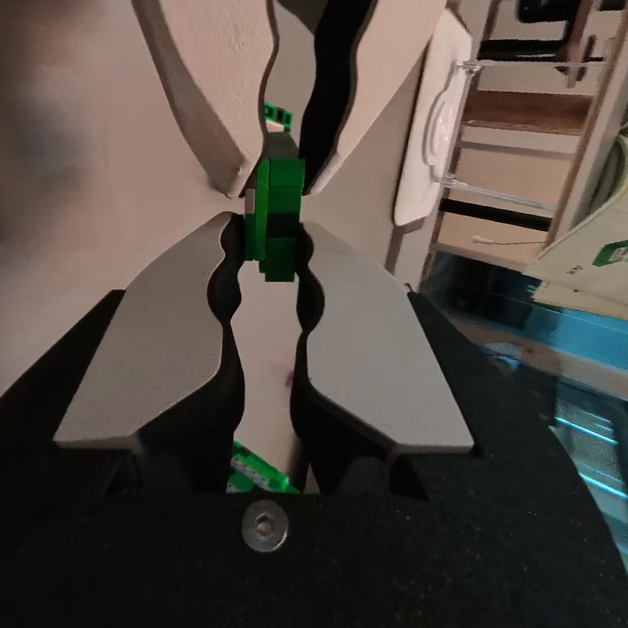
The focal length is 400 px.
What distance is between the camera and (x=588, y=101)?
77.88 inches

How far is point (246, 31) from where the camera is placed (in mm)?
68

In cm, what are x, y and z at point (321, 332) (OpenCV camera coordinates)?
(0.1, 0.3, 8.6)

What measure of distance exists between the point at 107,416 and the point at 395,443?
0.155 ft

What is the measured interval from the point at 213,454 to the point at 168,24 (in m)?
0.264

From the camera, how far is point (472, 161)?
3556 millimetres

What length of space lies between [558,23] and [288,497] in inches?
155.50

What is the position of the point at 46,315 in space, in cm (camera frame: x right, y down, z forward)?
(-10.4, 0.0, 14.3)

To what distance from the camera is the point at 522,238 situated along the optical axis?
354.9 centimetres

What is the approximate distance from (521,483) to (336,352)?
0.034 metres

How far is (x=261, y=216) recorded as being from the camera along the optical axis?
0.367 feet

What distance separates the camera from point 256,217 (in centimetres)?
11.2

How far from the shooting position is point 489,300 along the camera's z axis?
152.97 inches

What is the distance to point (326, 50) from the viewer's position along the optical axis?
0.294ft

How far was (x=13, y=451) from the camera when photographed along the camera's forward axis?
2.35 inches

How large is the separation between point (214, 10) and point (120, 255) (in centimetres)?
12.3

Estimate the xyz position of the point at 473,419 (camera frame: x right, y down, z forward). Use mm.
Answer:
(26, 16, 74)

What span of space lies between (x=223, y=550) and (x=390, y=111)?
0.380 metres
